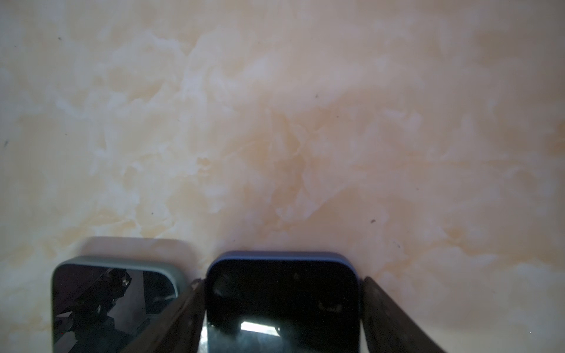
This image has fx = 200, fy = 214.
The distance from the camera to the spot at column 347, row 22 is 10 centimetres.
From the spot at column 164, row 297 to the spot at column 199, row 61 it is 11 centimetres.
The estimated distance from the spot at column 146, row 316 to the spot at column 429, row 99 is 17 centimetres.
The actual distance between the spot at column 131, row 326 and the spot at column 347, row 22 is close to 18 centimetres.
